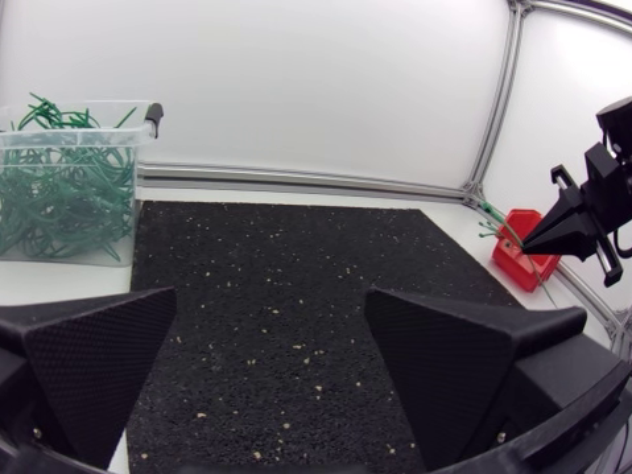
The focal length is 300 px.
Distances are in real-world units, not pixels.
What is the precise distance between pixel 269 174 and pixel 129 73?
34.6cm

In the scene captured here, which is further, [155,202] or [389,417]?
[155,202]

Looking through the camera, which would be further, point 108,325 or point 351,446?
point 351,446

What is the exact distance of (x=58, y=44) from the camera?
296 mm

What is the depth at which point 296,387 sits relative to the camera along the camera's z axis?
0.242m

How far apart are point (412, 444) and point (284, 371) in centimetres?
14.0

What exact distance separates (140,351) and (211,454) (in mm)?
157

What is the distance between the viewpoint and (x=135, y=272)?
0.294 meters

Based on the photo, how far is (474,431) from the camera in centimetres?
5.0

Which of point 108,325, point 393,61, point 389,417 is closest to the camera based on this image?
point 108,325

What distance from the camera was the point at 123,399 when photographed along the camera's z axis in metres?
0.063

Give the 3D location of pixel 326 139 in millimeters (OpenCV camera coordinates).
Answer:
(27, -218, 649)

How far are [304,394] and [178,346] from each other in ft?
0.393

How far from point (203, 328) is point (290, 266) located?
0.154 m

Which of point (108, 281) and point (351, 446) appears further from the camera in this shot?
point (108, 281)

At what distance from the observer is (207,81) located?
1.557ft

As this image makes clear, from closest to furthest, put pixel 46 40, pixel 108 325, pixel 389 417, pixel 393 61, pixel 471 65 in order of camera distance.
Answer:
pixel 108 325 < pixel 389 417 < pixel 46 40 < pixel 393 61 < pixel 471 65

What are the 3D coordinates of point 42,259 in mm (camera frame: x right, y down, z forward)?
(-333, 36, 256)

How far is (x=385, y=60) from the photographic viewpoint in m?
0.592

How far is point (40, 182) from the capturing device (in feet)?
0.672

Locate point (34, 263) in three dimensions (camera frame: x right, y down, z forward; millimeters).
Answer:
(-345, 42, 250)

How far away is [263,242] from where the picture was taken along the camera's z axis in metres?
0.421

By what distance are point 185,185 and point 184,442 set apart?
1.529 ft
